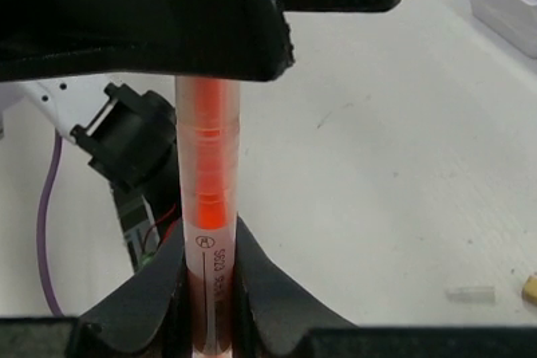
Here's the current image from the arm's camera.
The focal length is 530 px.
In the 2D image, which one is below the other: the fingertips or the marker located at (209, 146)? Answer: the fingertips
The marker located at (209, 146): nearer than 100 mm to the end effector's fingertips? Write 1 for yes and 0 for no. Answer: 1
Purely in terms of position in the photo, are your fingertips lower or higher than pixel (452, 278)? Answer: higher
